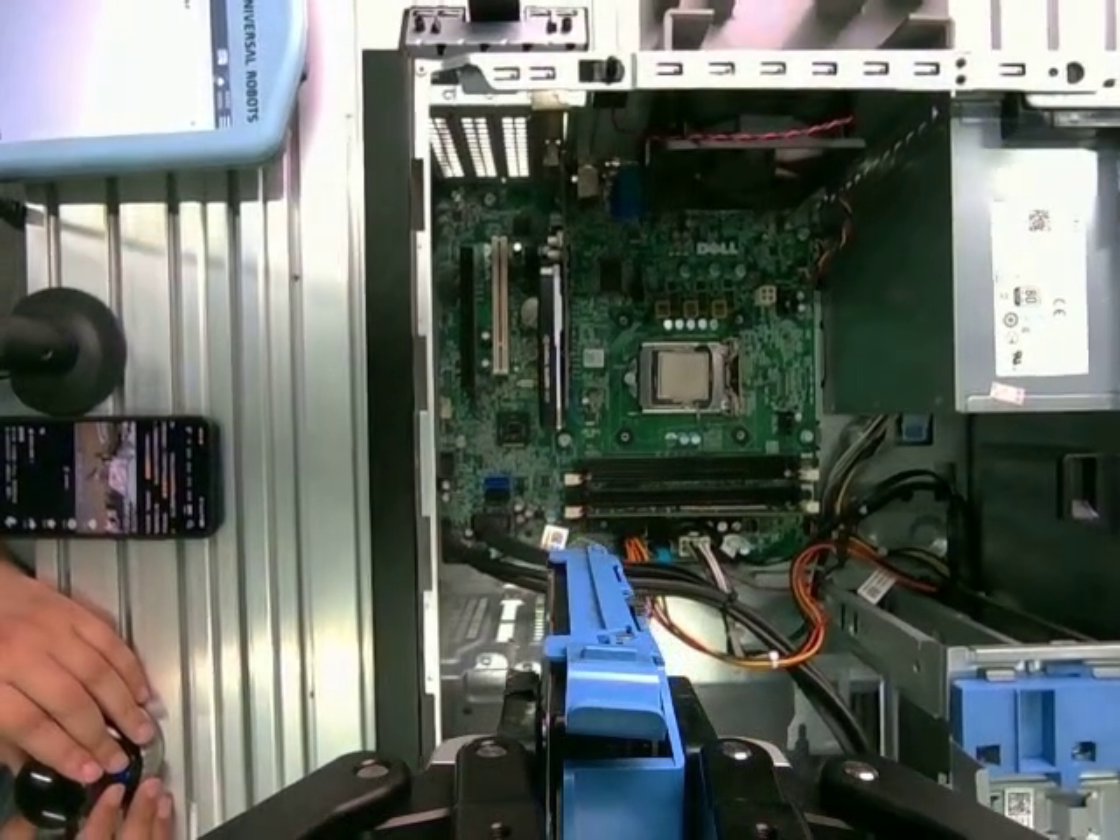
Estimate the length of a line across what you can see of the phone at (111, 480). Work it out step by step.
True size ≈ 7.8 cm
Endpoints: (111, 417), (111, 538)
Size in pixels = 538 - 417 = 121 px
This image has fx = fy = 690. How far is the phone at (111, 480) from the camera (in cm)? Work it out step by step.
Depth = focal length × true size / size in pixels = 690 × 7.8 / 121 = 44.5 cm
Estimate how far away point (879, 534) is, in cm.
45.9
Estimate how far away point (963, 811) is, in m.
0.094
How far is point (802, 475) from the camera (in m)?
0.431
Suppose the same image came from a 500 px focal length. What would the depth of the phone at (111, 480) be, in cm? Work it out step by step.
Depth = focal length × true size / size in pixels = 500 × 7.8 / 121 = 32.2 cm
